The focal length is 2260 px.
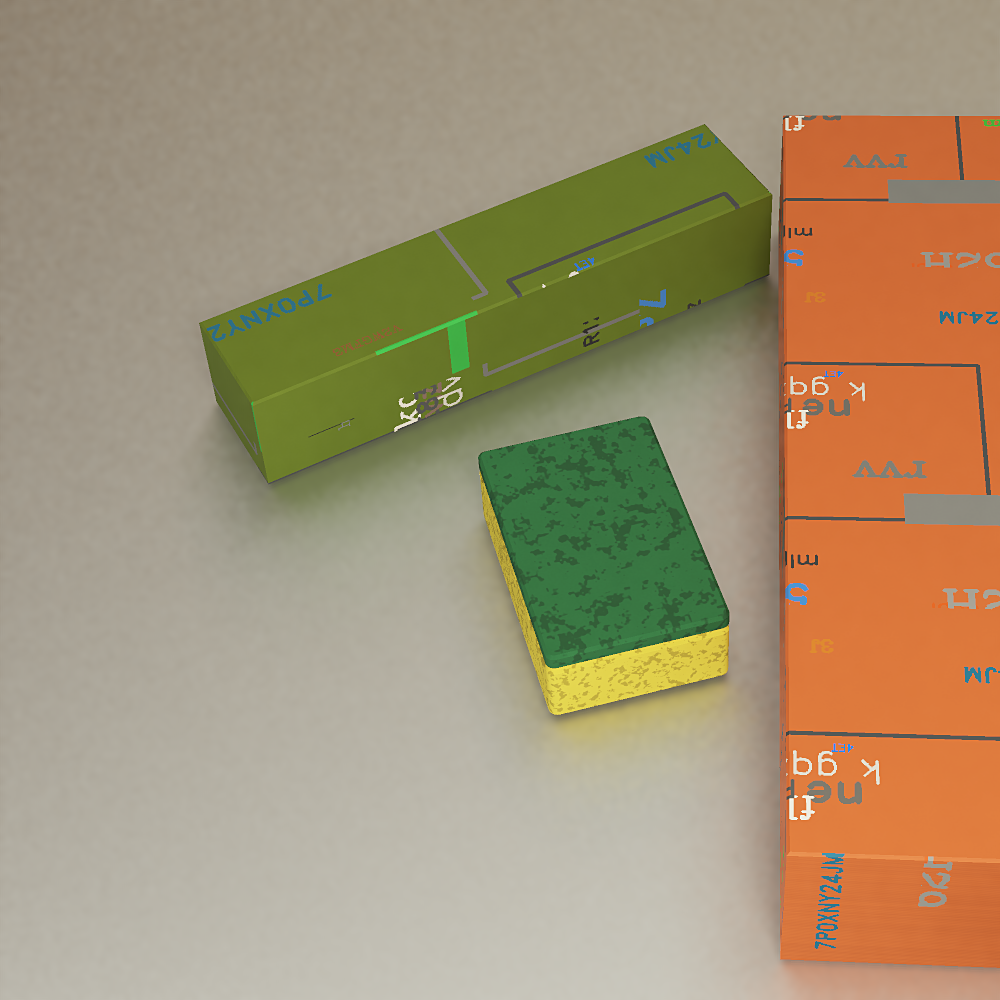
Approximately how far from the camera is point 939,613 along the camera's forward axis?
638mm

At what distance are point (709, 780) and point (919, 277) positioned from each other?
0.18 m

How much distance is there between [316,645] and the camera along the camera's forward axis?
71.3 centimetres

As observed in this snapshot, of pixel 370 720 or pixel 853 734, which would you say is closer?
pixel 853 734

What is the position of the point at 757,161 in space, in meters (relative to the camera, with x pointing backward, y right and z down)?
(-0.855, 0.097, -0.128)

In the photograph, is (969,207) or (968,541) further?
(969,207)

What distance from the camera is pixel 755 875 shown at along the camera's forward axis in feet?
2.12

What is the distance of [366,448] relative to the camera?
0.77 m

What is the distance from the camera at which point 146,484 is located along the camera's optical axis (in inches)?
30.05

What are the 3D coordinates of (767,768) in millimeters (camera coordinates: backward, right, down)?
(-672, 79, 80)

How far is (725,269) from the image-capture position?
31.42 inches

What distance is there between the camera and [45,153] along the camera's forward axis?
88.4 centimetres

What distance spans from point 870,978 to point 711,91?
39.2 cm

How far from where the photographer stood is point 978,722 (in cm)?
61.2

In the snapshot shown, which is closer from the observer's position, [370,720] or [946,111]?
[370,720]

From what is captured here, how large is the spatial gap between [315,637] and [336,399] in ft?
0.27

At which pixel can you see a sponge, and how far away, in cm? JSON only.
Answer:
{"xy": [603, 565], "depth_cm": 68.8}

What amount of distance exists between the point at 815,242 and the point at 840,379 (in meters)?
0.06
